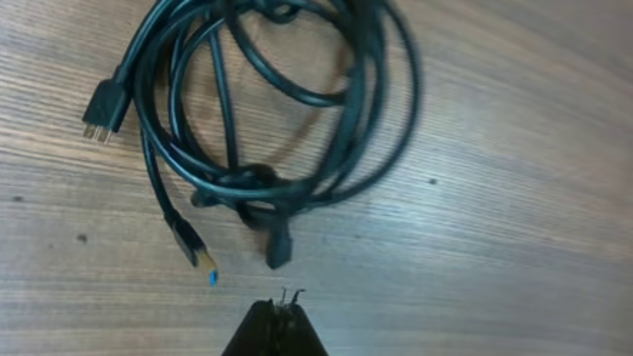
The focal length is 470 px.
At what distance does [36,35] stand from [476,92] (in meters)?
0.27

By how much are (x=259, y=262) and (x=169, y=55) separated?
0.13 metres

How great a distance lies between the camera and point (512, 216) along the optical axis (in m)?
0.37

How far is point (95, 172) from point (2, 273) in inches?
2.56

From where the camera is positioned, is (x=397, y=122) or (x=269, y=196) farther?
(x=397, y=122)

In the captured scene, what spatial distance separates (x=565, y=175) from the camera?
1.282 ft

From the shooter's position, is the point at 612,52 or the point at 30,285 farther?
the point at 612,52

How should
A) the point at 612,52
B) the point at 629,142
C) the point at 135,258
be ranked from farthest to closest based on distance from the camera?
1. the point at 629,142
2. the point at 612,52
3. the point at 135,258

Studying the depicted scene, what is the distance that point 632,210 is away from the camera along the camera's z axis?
447 millimetres

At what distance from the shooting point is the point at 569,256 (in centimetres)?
41.8

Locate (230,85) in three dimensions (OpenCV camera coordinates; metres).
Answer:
(-0.046, -0.050, 0.246)

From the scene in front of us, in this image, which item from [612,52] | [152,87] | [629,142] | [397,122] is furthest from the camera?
[629,142]

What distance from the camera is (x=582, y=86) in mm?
377

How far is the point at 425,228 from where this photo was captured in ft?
1.09

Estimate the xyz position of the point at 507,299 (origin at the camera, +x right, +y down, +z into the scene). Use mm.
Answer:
(155, 99, 392)

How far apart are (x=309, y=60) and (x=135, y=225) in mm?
132

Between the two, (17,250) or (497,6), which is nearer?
(17,250)

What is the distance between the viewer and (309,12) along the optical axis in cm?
23.3

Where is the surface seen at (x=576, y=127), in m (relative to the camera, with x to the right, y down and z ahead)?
(0.208, -0.041, 0.385)

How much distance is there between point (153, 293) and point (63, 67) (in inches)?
4.99

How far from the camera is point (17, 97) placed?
0.20 m

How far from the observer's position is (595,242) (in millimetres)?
431

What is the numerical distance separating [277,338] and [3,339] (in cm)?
20.8
